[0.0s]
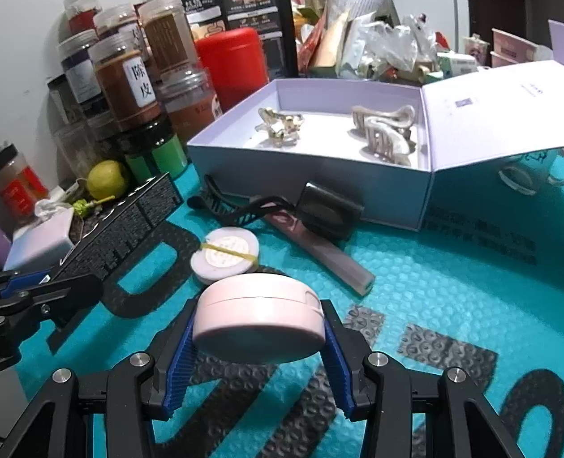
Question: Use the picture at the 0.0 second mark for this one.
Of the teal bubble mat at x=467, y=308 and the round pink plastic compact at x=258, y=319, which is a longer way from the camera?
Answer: teal bubble mat

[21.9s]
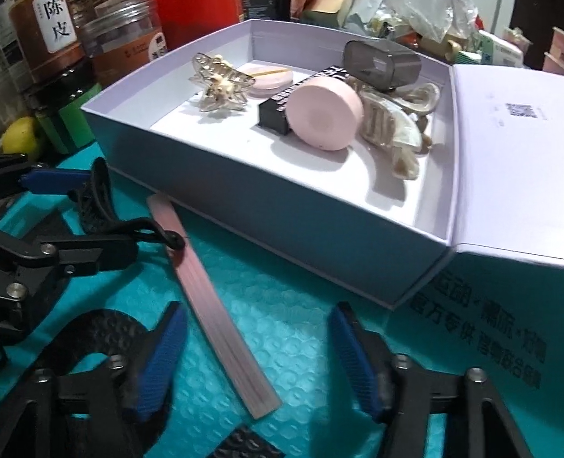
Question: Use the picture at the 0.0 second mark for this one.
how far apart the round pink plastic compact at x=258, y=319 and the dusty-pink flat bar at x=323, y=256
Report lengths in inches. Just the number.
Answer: 4.7

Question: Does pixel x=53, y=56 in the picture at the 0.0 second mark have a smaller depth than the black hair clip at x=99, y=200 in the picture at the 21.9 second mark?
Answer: No.

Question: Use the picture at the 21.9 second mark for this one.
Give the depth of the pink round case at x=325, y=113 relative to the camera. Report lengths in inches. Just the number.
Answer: 6.3

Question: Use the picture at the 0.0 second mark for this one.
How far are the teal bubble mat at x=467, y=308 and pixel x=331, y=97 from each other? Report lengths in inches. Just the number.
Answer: 13.1

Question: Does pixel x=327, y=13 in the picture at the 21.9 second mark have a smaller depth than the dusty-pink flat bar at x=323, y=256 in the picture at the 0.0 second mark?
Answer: No.

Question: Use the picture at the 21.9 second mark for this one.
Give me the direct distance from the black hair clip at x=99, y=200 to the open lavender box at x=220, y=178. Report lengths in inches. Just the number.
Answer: 3.3

